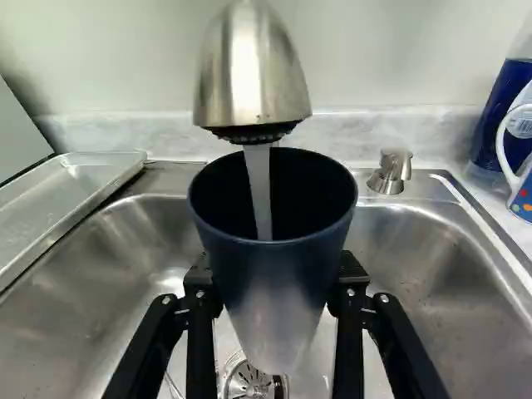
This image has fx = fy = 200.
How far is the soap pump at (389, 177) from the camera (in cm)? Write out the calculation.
Real span ≈ 6.8 cm
Edge pixels: (382, 194), (402, 149)
Span in the image = √((402 − 382)² + (194 − 149)²) = 49 px
Depth = focal length × real span / span in the image = 200 × 6.8 / 49 = 27.8 cm
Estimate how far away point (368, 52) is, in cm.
29.7
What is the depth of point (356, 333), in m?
0.099
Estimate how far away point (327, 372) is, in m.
0.307
